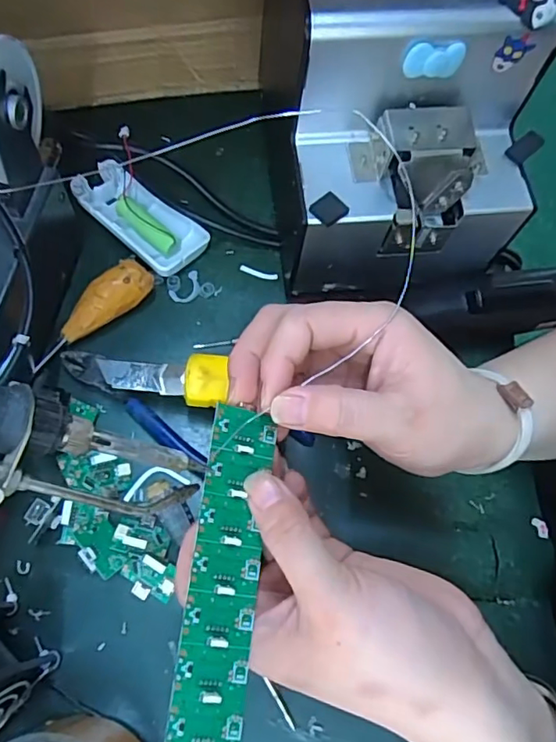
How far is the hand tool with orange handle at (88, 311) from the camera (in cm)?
33.8
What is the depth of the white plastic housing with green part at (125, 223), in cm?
36.9
